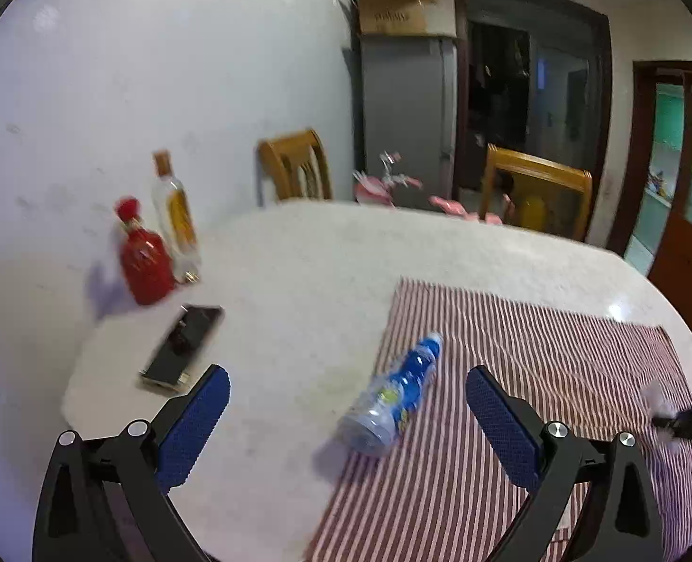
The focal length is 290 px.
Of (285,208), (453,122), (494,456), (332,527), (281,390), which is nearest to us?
(332,527)

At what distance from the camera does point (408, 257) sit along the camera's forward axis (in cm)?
56.9

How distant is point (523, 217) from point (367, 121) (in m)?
1.25

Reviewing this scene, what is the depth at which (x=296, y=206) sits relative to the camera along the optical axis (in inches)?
32.90

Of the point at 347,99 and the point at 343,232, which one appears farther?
the point at 347,99

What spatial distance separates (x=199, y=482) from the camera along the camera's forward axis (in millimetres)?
214

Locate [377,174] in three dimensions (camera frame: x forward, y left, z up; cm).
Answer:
(186.6, -20.9, 71.2)

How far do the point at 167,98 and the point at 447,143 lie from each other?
63.10 inches

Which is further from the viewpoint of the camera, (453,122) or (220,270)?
(453,122)

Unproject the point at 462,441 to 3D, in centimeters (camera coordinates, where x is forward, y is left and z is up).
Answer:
(25.3, -12.1, -16.6)

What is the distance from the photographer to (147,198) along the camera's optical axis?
519 millimetres

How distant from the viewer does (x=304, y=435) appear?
27.1cm

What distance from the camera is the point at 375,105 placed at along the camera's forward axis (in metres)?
1.61

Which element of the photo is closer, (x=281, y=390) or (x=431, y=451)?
(x=431, y=451)

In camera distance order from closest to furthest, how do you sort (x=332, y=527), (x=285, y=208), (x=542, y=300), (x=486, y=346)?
(x=332, y=527), (x=486, y=346), (x=542, y=300), (x=285, y=208)

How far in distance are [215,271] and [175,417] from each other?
0.52m

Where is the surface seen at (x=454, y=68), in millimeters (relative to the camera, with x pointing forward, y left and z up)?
(1326, -648, 1280)

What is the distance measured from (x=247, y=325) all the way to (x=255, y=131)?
28.31 inches

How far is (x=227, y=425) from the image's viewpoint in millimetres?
277

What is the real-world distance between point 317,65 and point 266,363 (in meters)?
1.37

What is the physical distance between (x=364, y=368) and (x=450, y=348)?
0.390 ft

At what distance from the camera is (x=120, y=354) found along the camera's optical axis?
348 mm

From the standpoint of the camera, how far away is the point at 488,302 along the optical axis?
17.41 inches
